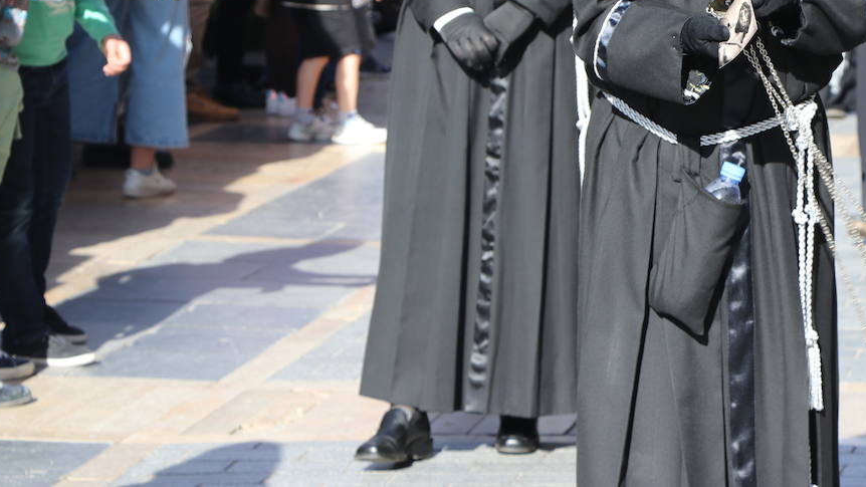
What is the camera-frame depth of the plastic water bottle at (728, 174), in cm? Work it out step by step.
Edges: (734, 152), (734, 204)
True size across the line of sight ≈ 10.5 cm
Size in the image = 204 − 152 = 52 px
Focal length ≈ 3660 px
Depth = focal length × true size / size in the image = 3660 × 10.5 / 52 = 739.0 cm
